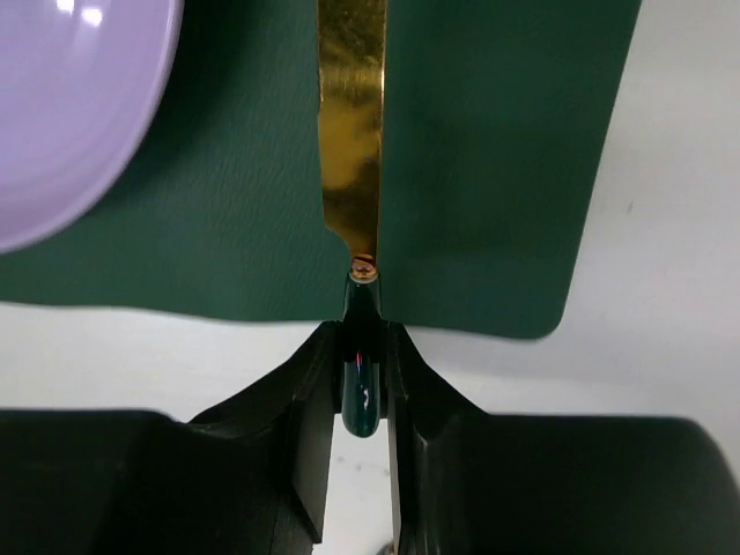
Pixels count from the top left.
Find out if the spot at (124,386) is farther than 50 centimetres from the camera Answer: no
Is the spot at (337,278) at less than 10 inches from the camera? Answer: yes
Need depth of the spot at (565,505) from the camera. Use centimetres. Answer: approx. 3 centimetres
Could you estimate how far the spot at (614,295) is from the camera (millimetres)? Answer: approx. 182 millimetres
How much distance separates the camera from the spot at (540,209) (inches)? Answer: approx. 6 inches
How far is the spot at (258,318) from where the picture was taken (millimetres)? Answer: approx. 189 millimetres
